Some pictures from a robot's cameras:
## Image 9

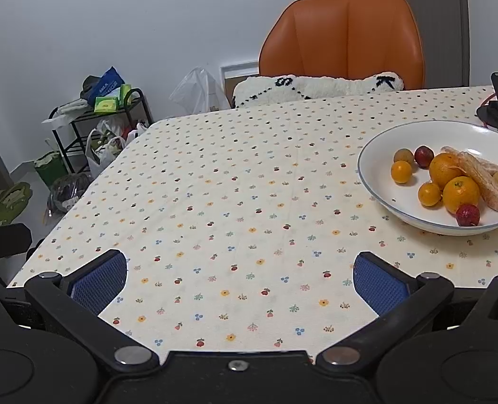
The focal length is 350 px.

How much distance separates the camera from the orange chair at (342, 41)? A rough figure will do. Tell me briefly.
Roughly 0.89 m from the viewpoint.

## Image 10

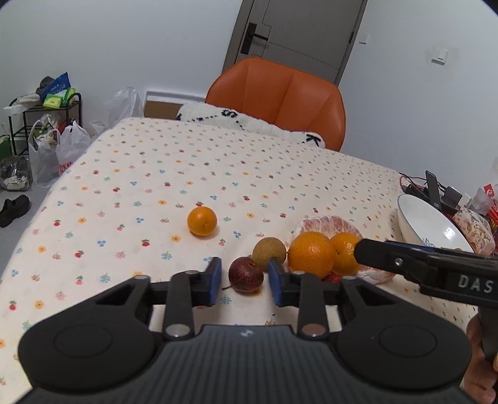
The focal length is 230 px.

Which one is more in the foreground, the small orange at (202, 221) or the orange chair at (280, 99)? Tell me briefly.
The small orange is closest.

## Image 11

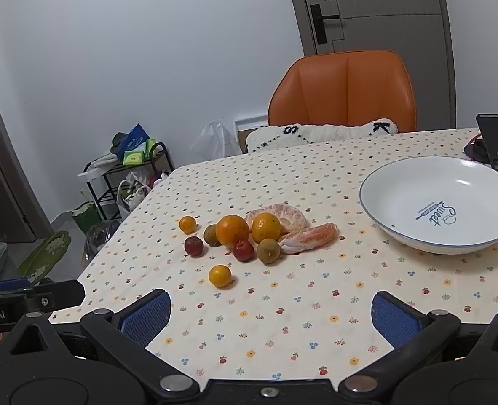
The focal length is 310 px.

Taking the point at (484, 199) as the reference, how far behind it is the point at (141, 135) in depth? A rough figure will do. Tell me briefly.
Depth difference is 1.72 m.

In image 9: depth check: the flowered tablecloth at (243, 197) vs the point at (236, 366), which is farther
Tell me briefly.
The flowered tablecloth at (243, 197), I'd say.

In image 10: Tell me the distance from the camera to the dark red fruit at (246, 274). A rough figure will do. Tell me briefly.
Roughly 0.16 m.

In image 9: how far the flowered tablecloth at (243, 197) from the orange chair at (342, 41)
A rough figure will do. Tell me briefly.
Around 0.69 m, point to point.

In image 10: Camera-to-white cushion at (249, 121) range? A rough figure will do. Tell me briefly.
Looks like 0.69 m.

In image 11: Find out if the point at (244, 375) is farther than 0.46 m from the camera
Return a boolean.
False

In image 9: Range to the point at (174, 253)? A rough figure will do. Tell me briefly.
Its depth is about 0.38 m.

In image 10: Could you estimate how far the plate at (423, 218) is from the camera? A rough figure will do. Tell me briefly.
Looks like 0.33 m.

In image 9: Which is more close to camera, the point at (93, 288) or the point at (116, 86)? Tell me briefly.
The point at (93, 288) is nearer.

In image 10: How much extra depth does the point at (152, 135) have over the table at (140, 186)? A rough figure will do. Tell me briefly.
0.11 m farther.

